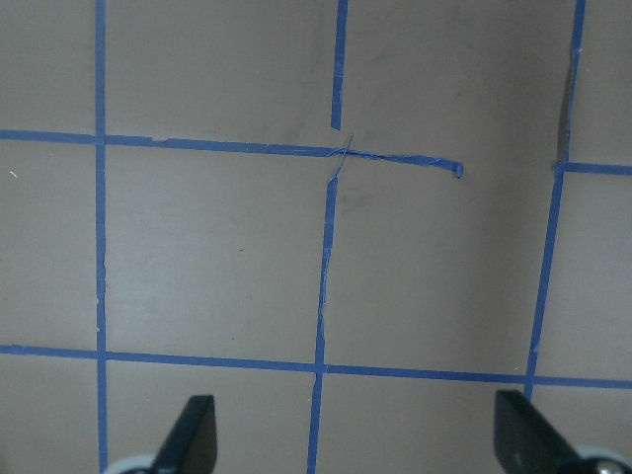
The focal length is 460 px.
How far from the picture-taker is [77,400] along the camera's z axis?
0.513 metres

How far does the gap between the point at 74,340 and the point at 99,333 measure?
29 millimetres

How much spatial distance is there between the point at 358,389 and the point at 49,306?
0.350 metres

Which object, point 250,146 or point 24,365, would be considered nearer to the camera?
point 250,146

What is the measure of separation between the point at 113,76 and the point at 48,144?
0.320 feet

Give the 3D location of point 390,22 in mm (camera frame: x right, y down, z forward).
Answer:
(72, -213, 451)

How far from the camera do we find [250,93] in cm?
46.2

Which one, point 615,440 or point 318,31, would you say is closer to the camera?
point 318,31

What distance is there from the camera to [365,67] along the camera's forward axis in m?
0.458

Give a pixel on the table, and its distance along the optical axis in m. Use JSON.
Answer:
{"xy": [355, 439], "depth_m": 0.519}

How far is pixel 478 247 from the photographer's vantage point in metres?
0.485

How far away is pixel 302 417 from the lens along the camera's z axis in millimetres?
515

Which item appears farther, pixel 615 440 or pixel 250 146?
pixel 615 440

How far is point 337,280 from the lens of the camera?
49.1 cm

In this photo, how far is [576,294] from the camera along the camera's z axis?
1.613 feet

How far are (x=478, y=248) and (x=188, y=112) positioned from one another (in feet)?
1.091

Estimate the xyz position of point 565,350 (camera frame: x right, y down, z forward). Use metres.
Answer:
(0.272, 0.122, 0.501)

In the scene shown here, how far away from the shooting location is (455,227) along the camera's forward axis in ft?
1.580
